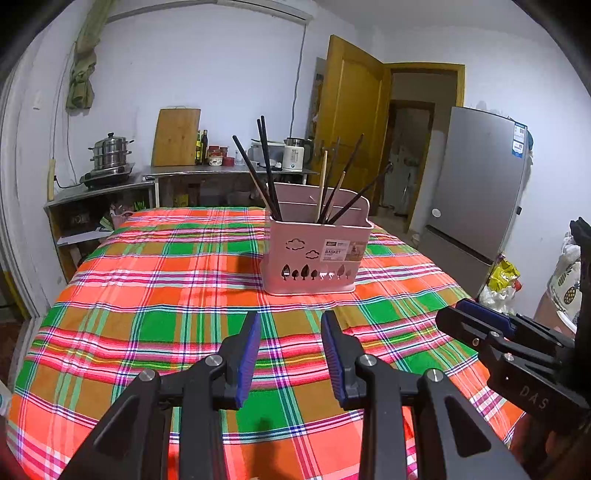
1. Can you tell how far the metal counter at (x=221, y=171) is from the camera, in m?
Roughly 1.232m.
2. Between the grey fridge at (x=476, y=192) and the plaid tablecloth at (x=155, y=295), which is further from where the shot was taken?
The grey fridge.
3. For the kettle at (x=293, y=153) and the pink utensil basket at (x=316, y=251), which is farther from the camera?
The kettle.
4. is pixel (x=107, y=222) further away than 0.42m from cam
Yes.
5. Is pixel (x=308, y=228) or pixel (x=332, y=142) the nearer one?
Pixel (x=308, y=228).
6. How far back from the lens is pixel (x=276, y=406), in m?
Roughly 0.174m.
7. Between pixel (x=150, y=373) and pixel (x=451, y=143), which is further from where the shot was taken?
Pixel (x=451, y=143).
